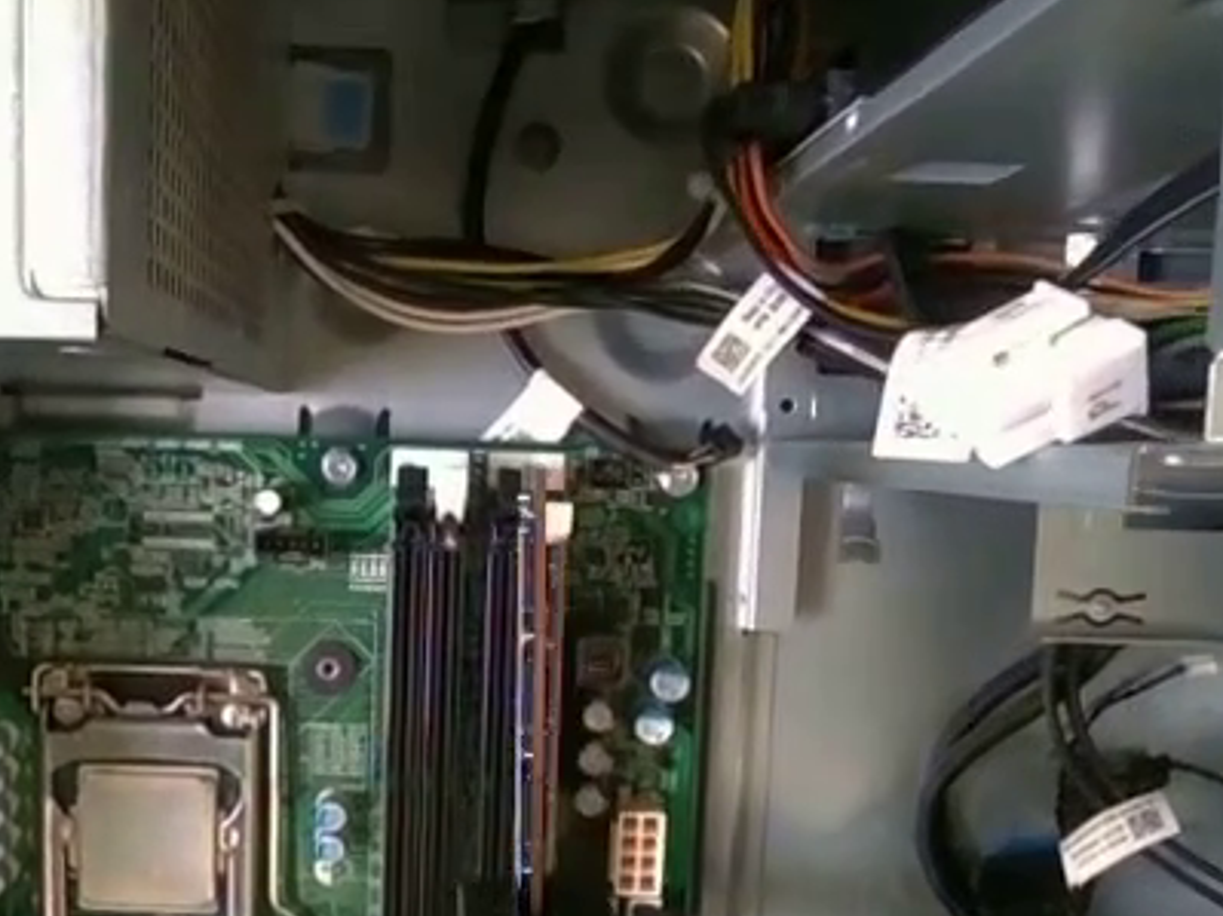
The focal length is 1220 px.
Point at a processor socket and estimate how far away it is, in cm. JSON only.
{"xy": [160, 755], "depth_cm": 25.9}
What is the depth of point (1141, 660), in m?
0.280
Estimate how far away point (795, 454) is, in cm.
24.5
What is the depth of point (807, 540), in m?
0.277
